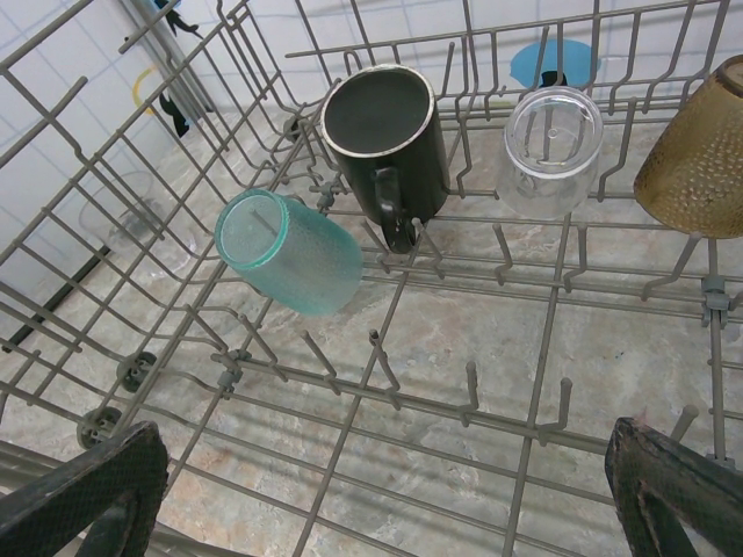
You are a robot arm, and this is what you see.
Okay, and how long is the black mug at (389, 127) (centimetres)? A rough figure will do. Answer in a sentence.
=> The longest measurement of the black mug at (389, 127) is around 12 centimetres.
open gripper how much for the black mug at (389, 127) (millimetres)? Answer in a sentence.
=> To grasp the black mug at (389, 127), the gripper must open about 75 millimetres.
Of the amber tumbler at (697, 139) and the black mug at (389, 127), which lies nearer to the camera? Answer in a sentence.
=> Of the amber tumbler at (697, 139) and the black mug at (389, 127), the one in front from the camera's view is the amber tumbler.
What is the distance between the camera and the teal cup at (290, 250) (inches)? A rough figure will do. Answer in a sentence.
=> Relative to the camera, the teal cup at (290, 250) sits at a depth of 11 inches.
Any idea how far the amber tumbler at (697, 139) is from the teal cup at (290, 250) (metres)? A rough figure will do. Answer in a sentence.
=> A string stretched from the amber tumbler at (697, 139) to the teal cup at (290, 250) would measure 0.24 metres.
